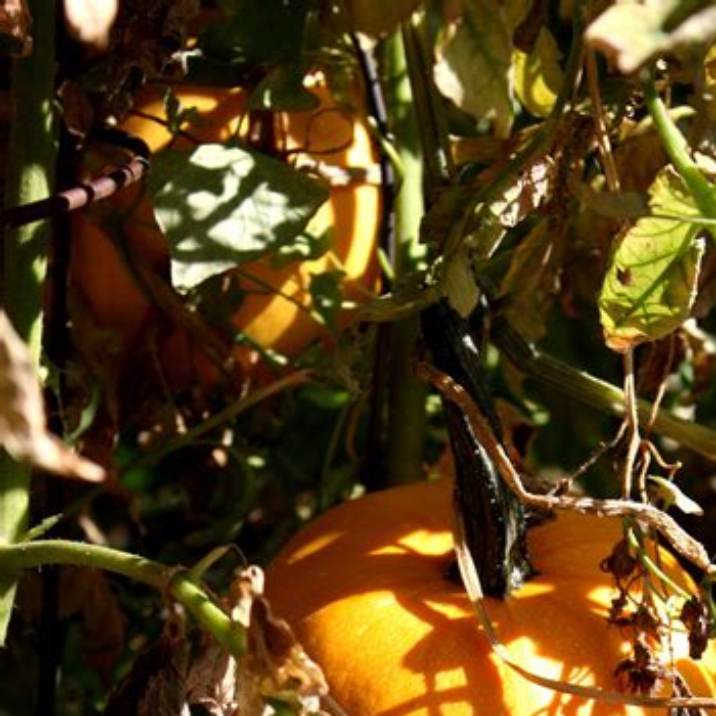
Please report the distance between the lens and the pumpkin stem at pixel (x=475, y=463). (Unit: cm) 126.0
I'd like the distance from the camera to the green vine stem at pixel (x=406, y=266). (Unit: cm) 144.2
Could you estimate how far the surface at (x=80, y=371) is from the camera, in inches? 54.3
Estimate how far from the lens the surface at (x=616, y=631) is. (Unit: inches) 49.6
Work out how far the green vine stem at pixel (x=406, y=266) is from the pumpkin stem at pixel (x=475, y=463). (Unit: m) 0.216
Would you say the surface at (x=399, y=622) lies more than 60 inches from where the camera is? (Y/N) N
